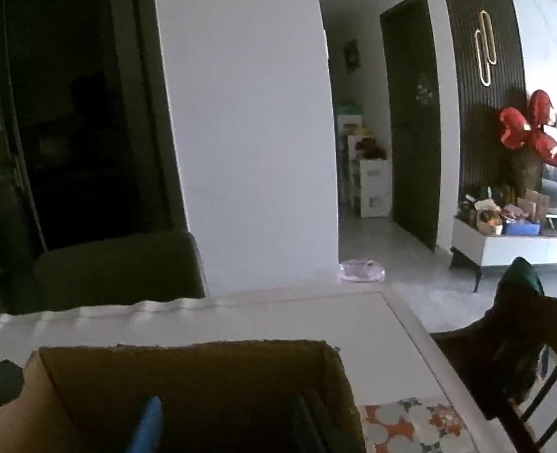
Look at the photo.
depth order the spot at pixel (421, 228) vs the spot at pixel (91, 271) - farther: the spot at pixel (421, 228)
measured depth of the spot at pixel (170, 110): 1.2 m
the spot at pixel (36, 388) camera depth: 0.2 m
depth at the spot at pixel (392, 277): 2.3 m
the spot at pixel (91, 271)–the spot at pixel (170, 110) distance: 0.8 m
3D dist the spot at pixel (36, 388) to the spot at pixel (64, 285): 0.5 m
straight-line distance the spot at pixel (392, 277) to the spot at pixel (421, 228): 0.8 m
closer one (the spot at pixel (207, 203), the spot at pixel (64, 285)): the spot at pixel (64, 285)
